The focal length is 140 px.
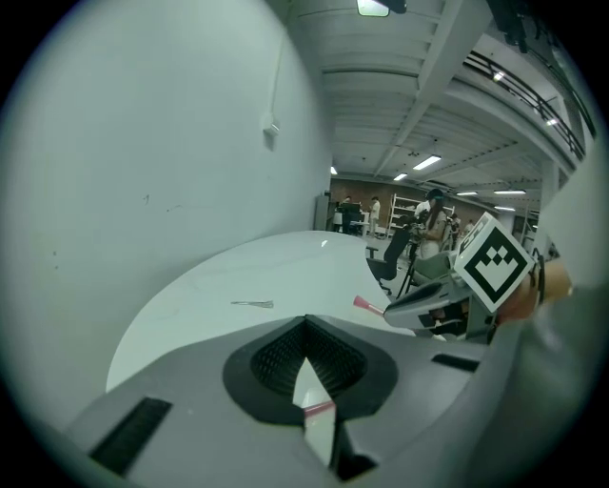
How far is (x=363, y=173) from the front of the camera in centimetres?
424.8

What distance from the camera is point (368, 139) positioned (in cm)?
270.5

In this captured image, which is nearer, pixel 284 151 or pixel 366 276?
pixel 366 276

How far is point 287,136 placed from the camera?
78.7cm

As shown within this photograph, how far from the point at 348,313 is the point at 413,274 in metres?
1.173

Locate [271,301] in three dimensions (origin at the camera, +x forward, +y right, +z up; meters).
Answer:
(0.295, -0.070, -0.122)

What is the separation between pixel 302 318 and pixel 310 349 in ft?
0.078

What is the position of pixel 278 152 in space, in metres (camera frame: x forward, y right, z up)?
(0.738, -0.147, 0.539)

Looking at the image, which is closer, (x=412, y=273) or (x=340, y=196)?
(x=412, y=273)

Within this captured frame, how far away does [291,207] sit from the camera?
3.481 feet

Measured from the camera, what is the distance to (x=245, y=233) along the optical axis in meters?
0.626

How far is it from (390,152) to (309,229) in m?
3.297

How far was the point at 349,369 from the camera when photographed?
5.7cm

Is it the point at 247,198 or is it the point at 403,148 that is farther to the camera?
the point at 403,148

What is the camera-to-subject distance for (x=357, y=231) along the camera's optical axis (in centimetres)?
433.7

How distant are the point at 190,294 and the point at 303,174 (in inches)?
45.75

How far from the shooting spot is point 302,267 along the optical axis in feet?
1.527
